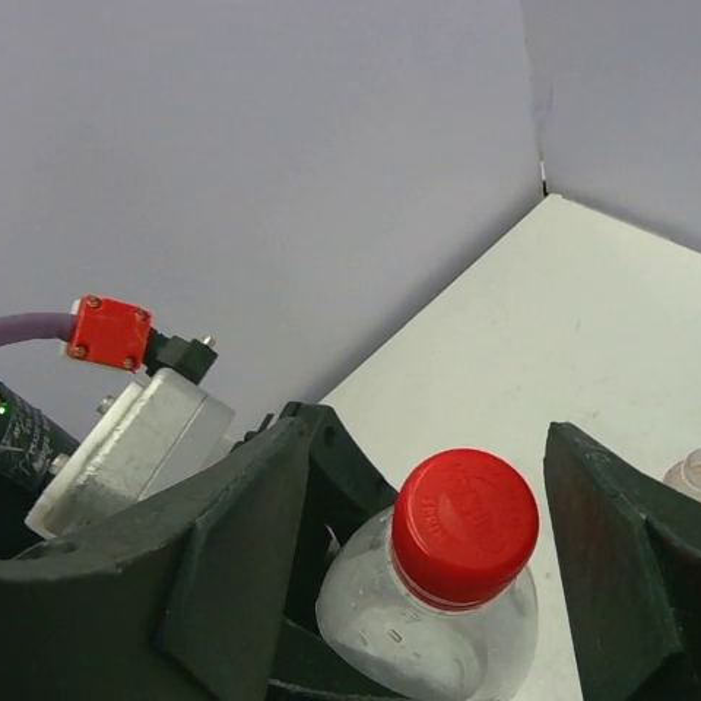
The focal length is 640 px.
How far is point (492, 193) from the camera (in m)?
0.894
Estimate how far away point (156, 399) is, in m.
0.169
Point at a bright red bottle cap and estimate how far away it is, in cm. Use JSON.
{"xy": [465, 532], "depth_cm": 13.8}
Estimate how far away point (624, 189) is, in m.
0.861
